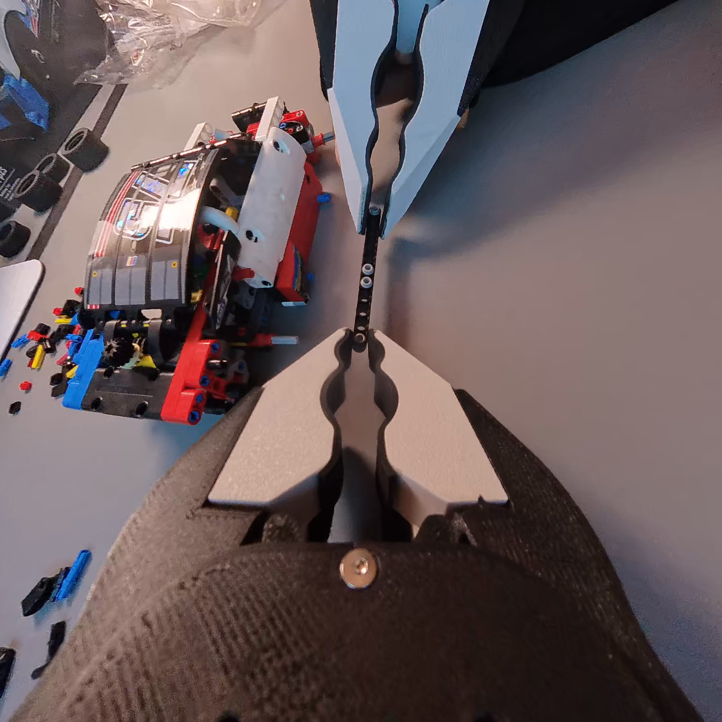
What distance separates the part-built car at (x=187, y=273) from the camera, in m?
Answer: 0.136
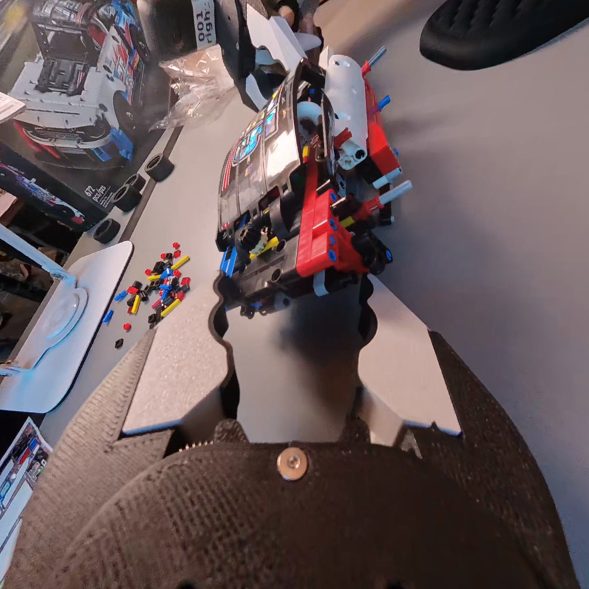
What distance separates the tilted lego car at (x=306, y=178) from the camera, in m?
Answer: 0.121
